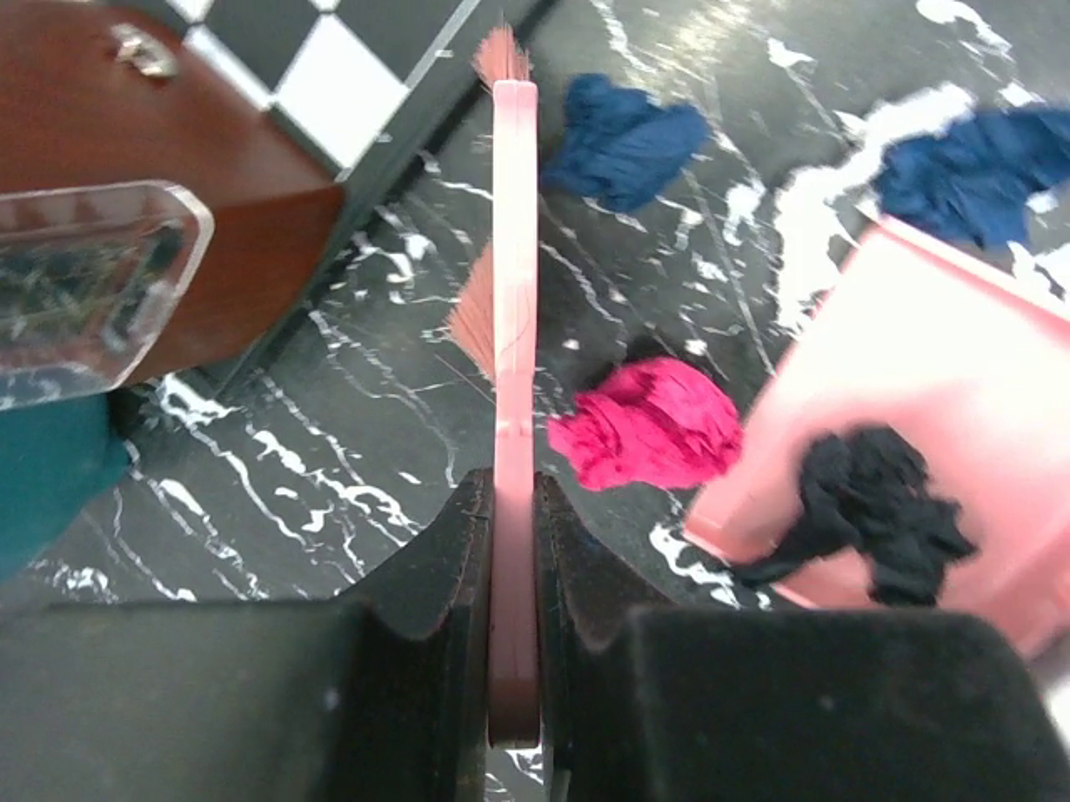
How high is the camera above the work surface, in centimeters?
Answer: 25.2
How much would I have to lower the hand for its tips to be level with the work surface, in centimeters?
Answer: 12.5
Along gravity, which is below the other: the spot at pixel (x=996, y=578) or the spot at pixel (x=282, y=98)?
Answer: spot at pixel (x=996, y=578)
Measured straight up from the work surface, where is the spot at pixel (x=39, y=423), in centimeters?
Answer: 6.3
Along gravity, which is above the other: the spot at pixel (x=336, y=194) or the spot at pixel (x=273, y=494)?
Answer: spot at pixel (x=336, y=194)
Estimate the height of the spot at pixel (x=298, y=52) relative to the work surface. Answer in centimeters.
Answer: 2.1
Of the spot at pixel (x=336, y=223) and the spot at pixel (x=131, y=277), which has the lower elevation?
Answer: spot at pixel (x=336, y=223)
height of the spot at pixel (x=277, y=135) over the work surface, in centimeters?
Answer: 2.6
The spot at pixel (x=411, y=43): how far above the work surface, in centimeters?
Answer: 2.1
